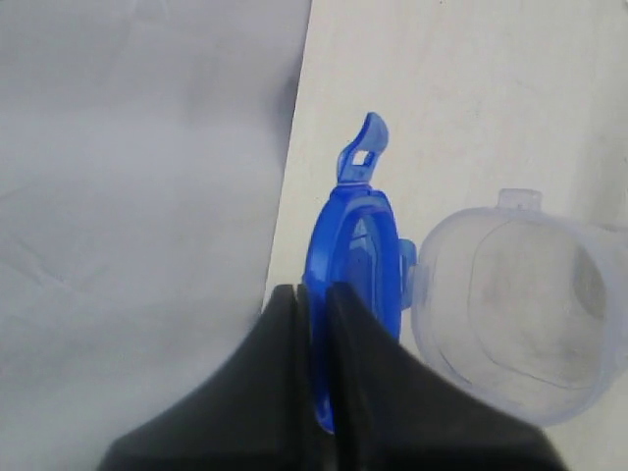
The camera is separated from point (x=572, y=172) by 31.9 centimeters.
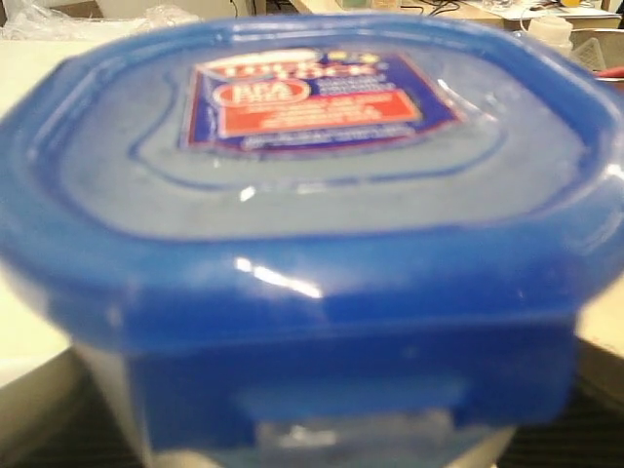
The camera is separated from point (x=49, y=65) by 54.1 centimeters.
